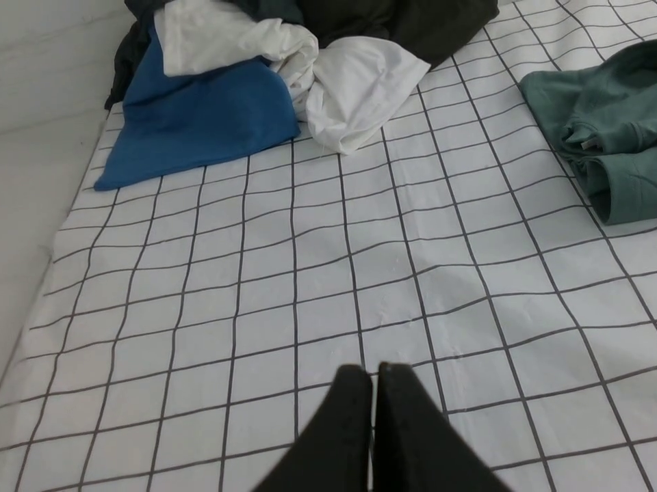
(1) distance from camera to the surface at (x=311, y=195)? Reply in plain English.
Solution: About 22.4 inches from the camera.
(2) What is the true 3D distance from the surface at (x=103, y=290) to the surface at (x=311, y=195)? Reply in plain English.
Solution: Best guess: 7.7 inches.
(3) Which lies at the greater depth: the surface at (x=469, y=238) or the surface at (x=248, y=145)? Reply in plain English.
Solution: My answer is the surface at (x=248, y=145).
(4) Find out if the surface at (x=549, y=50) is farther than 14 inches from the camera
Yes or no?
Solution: Yes
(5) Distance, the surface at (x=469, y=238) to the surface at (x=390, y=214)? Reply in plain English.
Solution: 2.9 inches
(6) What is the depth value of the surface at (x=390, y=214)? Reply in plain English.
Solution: 20.7 inches or so.
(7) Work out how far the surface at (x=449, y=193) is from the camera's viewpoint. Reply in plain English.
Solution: The depth is 20.8 inches.
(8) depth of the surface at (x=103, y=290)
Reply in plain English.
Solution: 21.0 inches from the camera.
